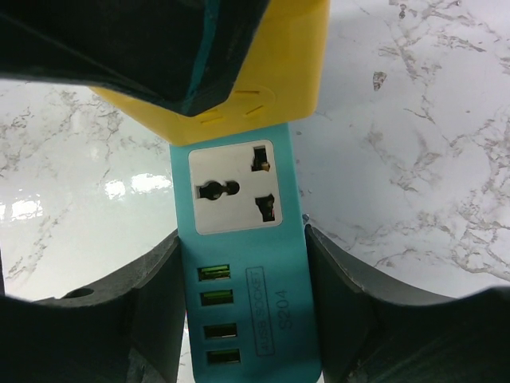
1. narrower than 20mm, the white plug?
No
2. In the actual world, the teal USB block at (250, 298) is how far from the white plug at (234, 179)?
Just about 45mm.
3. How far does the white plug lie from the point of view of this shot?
120mm or so.
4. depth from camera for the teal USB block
Roughly 116mm from the viewpoint.
